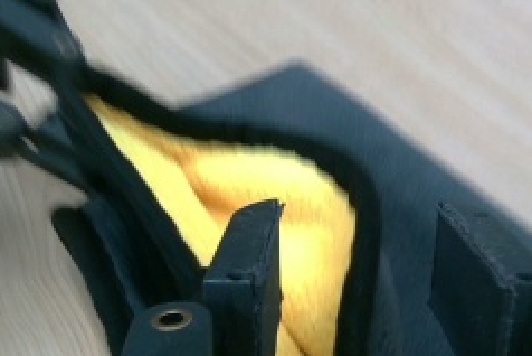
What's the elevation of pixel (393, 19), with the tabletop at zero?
0.0 in
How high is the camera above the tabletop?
6.7 in
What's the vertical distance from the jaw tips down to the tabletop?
3.0 in
